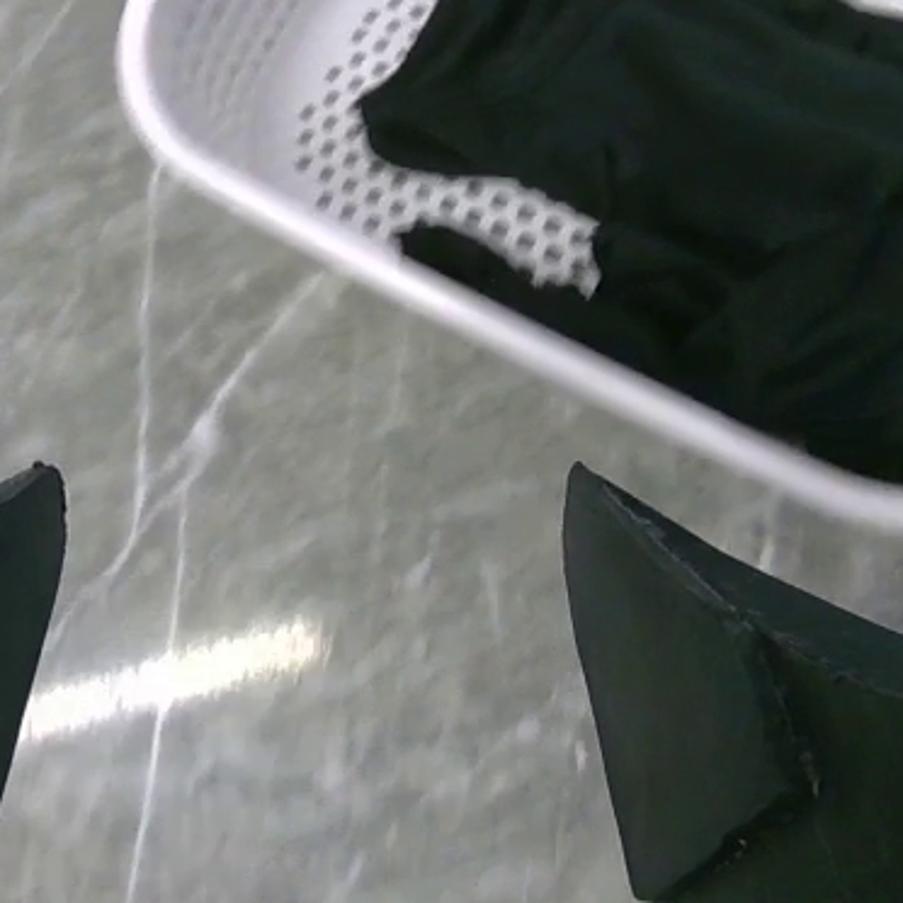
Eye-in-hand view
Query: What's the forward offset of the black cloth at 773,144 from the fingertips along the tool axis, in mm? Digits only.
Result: 172
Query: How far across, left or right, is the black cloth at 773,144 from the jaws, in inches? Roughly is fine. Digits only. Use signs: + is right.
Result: 6
